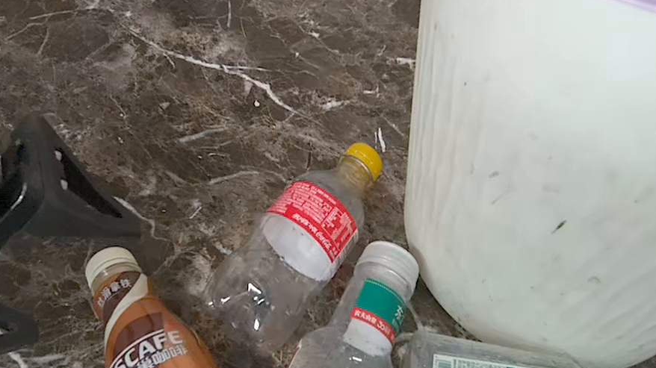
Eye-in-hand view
If I put my fingers on the left side of the yellow-capped bottle at <266, 281>, from the camera's view, are they between the yellow-capped bottle at <266, 281> and the white cap at <380, 253>?
(A) yes
(B) no
=> (B)
If I put my fingers on the left side of the white cap at <380, 253>, from the camera's view, are they between the white cap at <380, 253> and the yellow-capped bottle at <266, 281>?
(A) no
(B) yes
=> (B)
